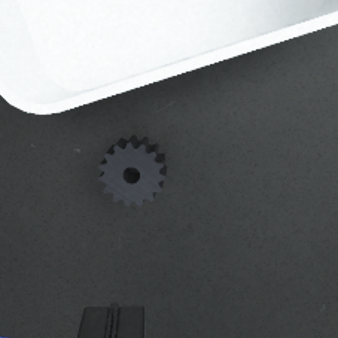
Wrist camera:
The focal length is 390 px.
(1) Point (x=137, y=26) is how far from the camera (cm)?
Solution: The camera is 18.5 centimetres from point (x=137, y=26).
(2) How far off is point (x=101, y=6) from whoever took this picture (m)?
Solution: Around 0.183 metres.
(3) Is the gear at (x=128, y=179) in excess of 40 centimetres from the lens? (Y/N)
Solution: N
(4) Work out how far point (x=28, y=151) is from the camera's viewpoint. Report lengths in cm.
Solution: Maybe 21.0 centimetres.
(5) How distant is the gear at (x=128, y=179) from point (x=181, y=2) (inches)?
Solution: They're about 3.6 inches apart.
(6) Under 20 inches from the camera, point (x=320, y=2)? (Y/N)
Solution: Y
